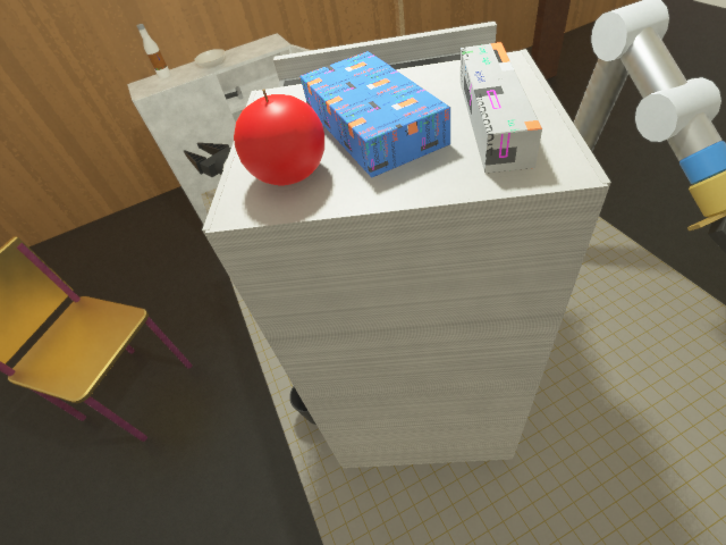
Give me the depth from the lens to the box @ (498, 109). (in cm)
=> 36.7
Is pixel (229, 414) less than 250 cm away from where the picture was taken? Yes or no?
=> yes
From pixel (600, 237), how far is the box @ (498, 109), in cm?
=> 97.2
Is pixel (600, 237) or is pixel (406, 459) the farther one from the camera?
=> pixel (600, 237)
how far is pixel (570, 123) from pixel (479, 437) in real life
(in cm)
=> 55.5
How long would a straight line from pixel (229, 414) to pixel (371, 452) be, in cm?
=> 136.6
